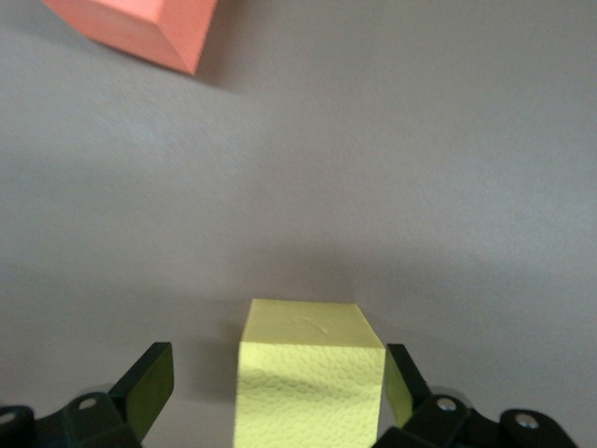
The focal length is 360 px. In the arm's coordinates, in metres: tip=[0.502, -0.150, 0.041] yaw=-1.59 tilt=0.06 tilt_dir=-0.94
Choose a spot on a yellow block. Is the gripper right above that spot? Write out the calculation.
Yellow block: at (312, 357)
Where the gripper would land: (278, 364)
Gap right in the picture ≈ 0.015 m
Gap up in the picture ≈ 0.008 m
Picture right, in the arm's axes = (cos(yaw), sin(yaw)) = (cos(-1.59), sin(-1.59)) = (-0.019, -1.000)
Picture up, in the arm's axes = (-sin(yaw), cos(yaw)) = (1.000, -0.019)
Move = gap right × picture right + gap up × picture up = 0.015 × (-0.019, -1.000) + 0.008 × (1.000, -0.019) = (0.008, -0.015) m
New position = tip + move = (0.502, -0.150) + (0.008, -0.015) = (0.510, -0.165) m
Distance to move = √(0.008² + (-0.015)²) = 0.017 m
Lined up (within 0.02 m)? 0.017 < 0.02, so yes
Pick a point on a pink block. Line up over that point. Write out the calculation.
Pink block: at (162, 32)
Where the gripper would land: (278, 364)
Gap right in the picture ≈ -0.044 m
Gap up in the picture ≈ 0.144 m
Picture right, in the arm's axes = (cos(yaw), sin(yaw)) = (cos(-1.59), sin(-1.59)) = (-0.019, -1.000)
Picture up, in the arm's axes = (-sin(yaw), cos(yaw)) = (1.000, -0.019)
Move = gap right × picture right + gap up × picture up = -0.044 × (-0.019, -1.000) + 0.144 × (1.000, -0.019) = (0.145, 0.041) m
New position = tip + move = (0.502, -0.150) + (0.145, 0.041) = (0.647, -0.109) m
Distance to move = √(0.145² + 0.041²) = 0.151 m
Lined up to begin with (within 0.02 m)? 0.151 ≥ 0.02, so no
